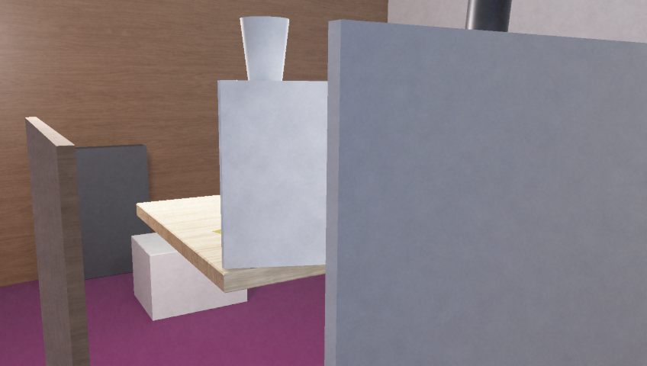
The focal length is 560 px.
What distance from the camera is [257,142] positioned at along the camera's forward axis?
0.79 meters

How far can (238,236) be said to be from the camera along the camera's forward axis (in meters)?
0.81

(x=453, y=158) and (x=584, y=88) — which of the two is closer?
(x=453, y=158)

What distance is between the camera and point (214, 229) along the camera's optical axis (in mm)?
1030

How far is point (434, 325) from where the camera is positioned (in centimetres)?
58.1

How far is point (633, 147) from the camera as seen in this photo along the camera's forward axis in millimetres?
717

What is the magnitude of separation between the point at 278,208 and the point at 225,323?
2181 millimetres

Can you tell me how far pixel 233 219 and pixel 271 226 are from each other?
57 mm

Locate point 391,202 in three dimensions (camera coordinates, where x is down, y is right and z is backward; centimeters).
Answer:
(1.8, 6.4, -52.5)

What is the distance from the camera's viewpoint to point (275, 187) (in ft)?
2.63

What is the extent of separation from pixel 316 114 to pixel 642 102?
424 millimetres

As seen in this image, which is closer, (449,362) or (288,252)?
(449,362)

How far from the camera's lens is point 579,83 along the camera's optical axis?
640mm

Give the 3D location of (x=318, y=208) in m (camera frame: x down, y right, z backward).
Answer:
(0.037, -0.007, -0.818)

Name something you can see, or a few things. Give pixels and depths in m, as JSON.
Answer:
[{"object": "cup", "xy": [265, 46], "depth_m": 0.840}]

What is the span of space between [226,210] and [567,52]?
48.1 cm

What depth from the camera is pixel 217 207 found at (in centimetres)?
120.2

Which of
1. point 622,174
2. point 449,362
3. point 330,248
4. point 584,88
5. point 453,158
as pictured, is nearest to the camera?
point 330,248
